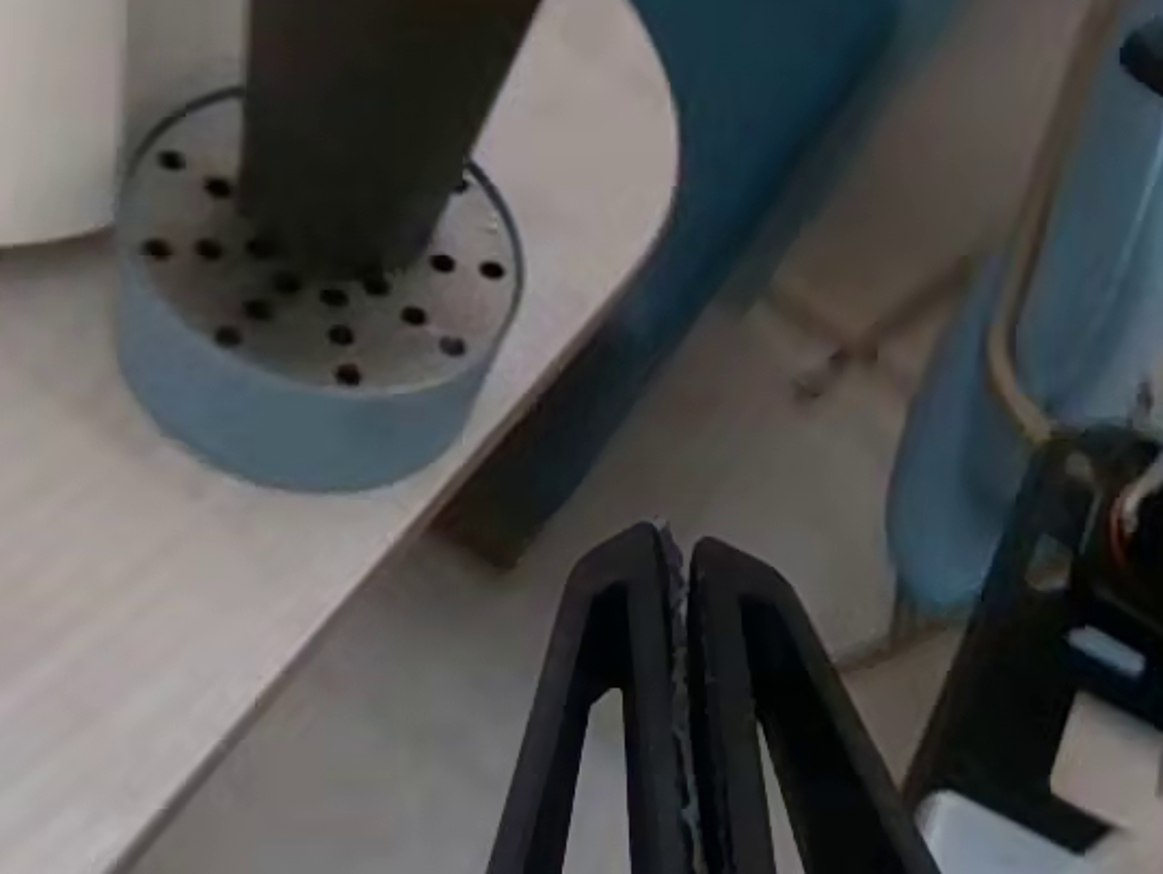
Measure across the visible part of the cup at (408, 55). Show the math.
Real size ≈ 6.3 cm
Edges: (249, 46), (512, 62)
Size in pixels = √((512 - 249)² + (62 - 46)²) = 263 px
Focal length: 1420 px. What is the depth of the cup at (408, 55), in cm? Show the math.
Depth = focal length × real size / size in pixels = 1420 × 6.3 / 263 = 34.0 cm
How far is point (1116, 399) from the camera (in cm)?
78.8
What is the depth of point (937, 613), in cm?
99.7
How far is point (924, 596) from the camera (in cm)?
100.0
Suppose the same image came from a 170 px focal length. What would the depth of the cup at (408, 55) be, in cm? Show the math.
Depth = focal length × real size / size in pixels = 170 × 6.3 / 263 = 4.1 cm
